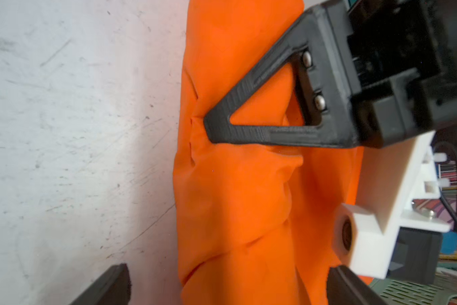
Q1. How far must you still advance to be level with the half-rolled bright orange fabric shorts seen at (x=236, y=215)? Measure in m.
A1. 0.030

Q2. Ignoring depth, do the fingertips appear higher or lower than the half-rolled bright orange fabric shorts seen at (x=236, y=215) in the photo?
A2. lower

